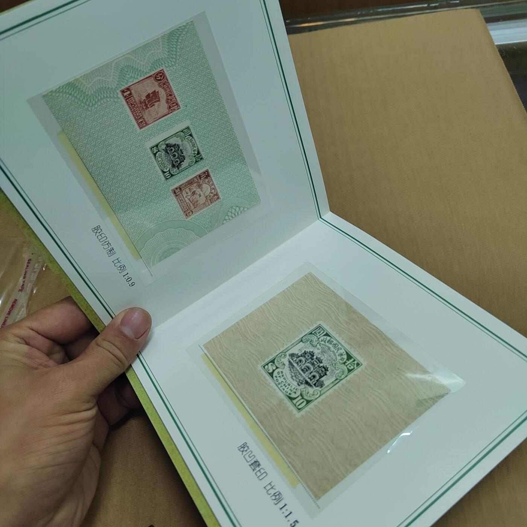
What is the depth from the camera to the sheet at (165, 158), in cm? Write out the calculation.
Edge pixels: (118, 56), (208, 234)
Physical span across the line of sight ≈ 9.5 cm
Span in the image = sqrt((208 - 118)^2 + (234 - 56)^2) = 199 px
Focal length ≈ 470 px
Distance = focal length * physical span / span in the image = 470 * 9.5 / 199 = 22.4 cm
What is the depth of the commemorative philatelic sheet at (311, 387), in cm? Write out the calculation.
Edge pixels: (258, 306), (377, 453)
Physical span across the line of sight ≈ 8.8 cm
Span in the image = sqrt((377 - 258)^2 + (453 - 306)^2) = 189 px
Distance = focal length * physical span / span in the image = 470 * 8.8 / 189 = 21.9 cm
